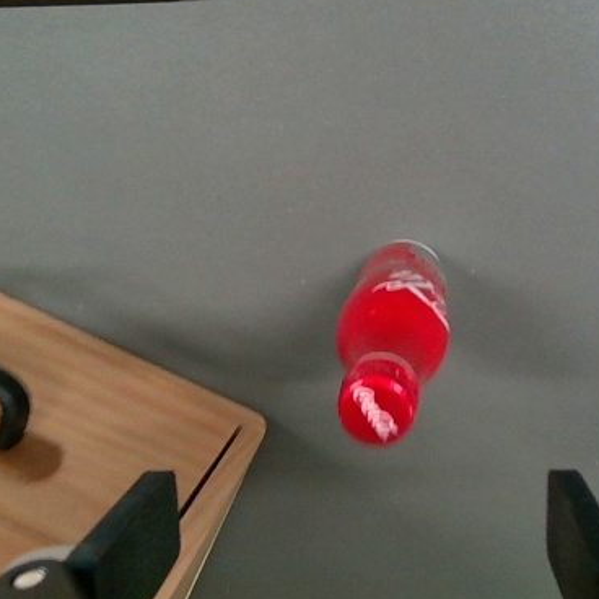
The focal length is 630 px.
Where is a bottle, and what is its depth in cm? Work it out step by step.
Position in the image: (393, 327)
Edge pixels: (337, 343), (446, 343)
Span in the image = 446 − 337 = 109 px
True span ≈ 4.8 cm
Depth = focal length × true span ÷ span in the image = 630 × 4.8 ÷ 109 = 27.7 cm
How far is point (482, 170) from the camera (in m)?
0.376
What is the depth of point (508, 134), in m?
0.371
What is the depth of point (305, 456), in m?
0.422
